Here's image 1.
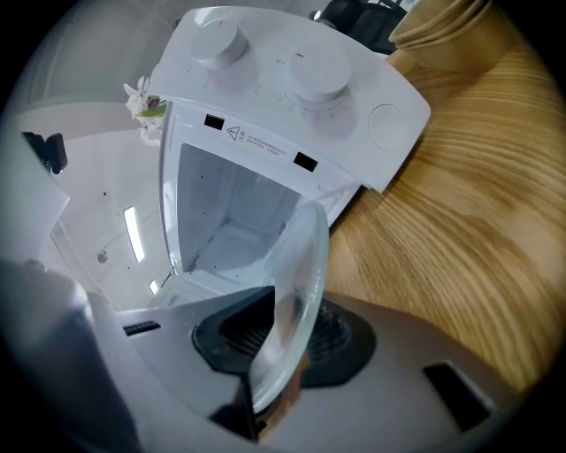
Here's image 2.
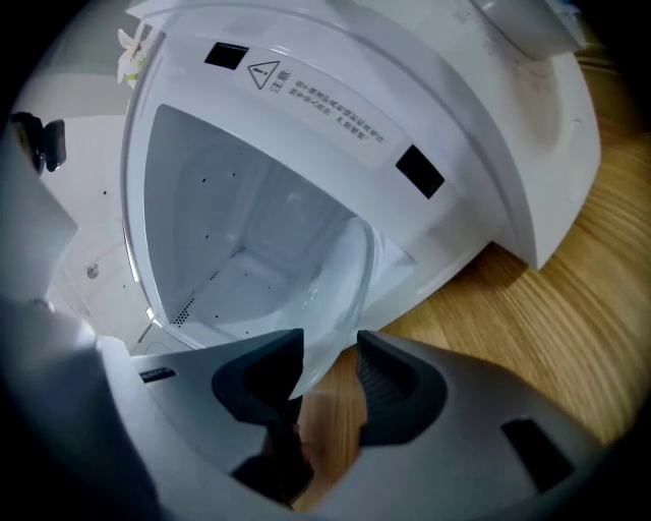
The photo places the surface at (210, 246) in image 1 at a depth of 13 inches.
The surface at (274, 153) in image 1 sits 5 inches from the camera.
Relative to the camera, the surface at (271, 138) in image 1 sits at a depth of 4 inches.
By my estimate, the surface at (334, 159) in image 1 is 4 inches from the camera.
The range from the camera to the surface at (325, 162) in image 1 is 5 inches.
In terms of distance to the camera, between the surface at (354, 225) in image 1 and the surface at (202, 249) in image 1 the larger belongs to the surface at (202, 249) in image 1.
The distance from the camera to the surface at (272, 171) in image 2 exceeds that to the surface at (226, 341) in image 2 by 2 inches.
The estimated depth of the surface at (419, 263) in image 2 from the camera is 3 inches.
